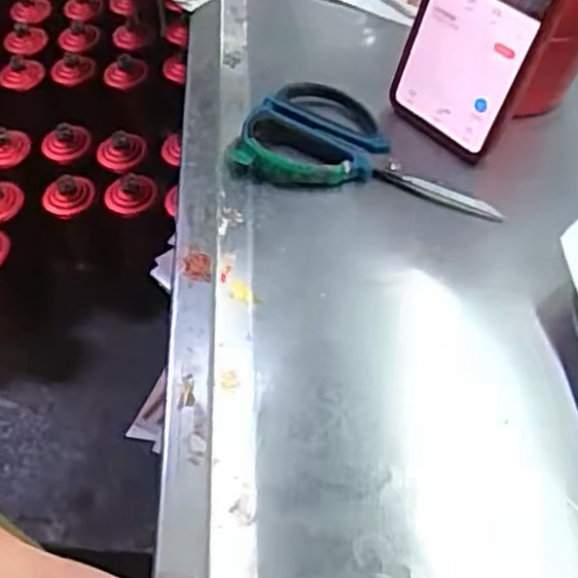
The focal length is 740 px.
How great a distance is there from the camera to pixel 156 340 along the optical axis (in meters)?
1.09

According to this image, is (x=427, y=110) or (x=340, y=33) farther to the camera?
(x=340, y=33)

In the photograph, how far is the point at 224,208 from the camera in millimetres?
441

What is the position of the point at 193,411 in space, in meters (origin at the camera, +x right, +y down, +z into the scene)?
(-0.048, 0.060, 0.362)

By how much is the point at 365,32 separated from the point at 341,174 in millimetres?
172

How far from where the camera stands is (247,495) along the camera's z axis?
34.2cm

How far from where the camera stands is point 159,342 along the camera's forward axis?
1089 mm

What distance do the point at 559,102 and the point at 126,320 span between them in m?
0.73

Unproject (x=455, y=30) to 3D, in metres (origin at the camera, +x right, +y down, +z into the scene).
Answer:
(0.100, -0.158, 0.463)

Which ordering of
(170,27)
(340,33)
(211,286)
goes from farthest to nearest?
(170,27) > (340,33) > (211,286)

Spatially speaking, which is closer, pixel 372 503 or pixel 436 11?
pixel 372 503

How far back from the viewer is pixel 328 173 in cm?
46.5

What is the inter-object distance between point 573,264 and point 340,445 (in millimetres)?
156

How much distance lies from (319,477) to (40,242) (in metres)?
0.86

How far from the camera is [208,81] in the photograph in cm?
50.9

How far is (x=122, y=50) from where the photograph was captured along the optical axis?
1.26 metres

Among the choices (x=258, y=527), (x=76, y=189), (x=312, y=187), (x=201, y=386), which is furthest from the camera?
(x=76, y=189)

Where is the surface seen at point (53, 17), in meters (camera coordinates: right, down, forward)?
(-0.436, -0.500, 1.302)

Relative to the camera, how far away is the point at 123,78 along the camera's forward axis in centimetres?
120.8

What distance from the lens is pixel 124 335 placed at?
109.4cm

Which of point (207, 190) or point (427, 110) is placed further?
point (427, 110)

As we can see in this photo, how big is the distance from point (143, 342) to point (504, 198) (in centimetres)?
72.6

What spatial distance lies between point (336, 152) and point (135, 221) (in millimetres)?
644
